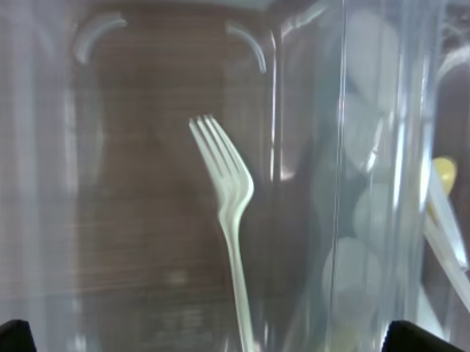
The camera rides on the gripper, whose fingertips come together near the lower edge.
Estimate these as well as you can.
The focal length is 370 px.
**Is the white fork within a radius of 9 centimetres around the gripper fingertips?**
no

